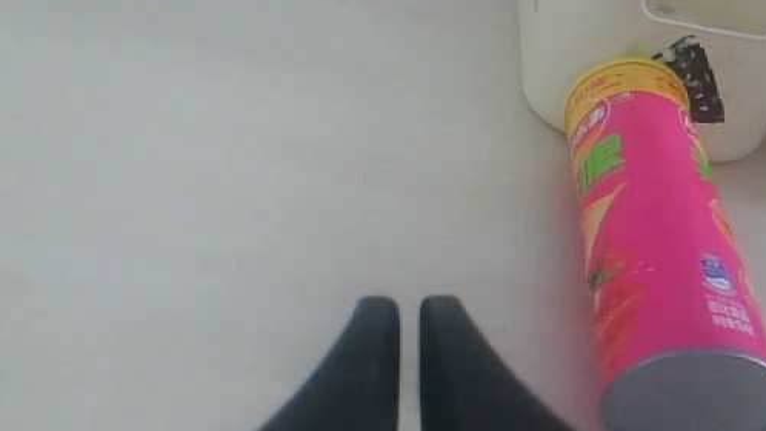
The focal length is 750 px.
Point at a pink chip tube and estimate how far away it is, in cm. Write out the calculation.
Position in the image: (663, 257)
Endpoints: (590, 284), (734, 240)
Apparent span = sqrt((734 - 590)**2 + (284 - 240)**2) = 151 px
Physical span ~ 6.2 cm
Distance = focal length * physical span / apparent span = 750 * 6.2 / 151 = 30.8 cm
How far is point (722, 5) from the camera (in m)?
0.500
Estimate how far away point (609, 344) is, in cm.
29.6
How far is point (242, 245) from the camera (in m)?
0.360
